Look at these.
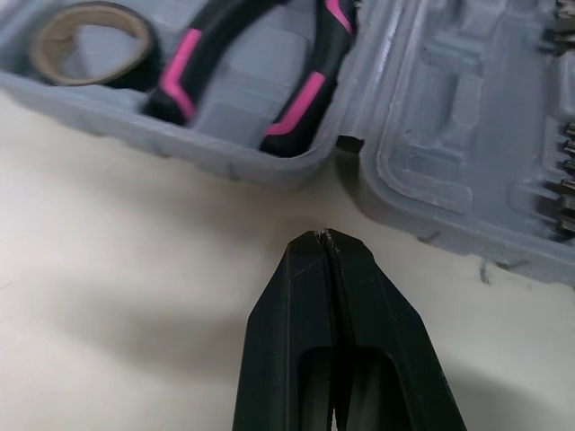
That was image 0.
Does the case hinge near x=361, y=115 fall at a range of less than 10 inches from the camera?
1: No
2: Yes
2
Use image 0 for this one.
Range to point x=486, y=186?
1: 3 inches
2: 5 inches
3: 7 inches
2
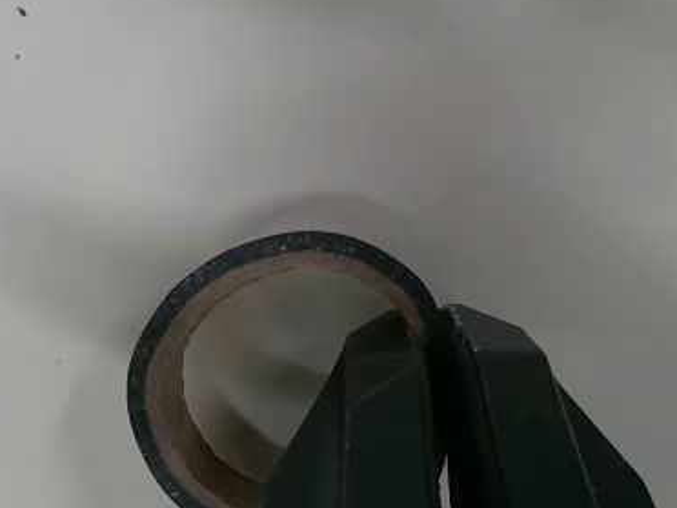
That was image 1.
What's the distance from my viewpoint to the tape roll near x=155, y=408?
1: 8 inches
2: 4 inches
2
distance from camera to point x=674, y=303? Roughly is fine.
4 inches
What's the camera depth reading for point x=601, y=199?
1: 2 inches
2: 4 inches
2
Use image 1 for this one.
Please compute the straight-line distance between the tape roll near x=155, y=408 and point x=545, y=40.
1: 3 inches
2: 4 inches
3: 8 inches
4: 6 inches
1
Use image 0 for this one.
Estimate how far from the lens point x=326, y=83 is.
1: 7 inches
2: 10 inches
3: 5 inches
3
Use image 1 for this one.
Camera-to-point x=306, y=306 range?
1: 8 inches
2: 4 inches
2
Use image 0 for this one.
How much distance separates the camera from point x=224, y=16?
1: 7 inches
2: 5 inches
2
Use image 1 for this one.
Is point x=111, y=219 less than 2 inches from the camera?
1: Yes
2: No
2
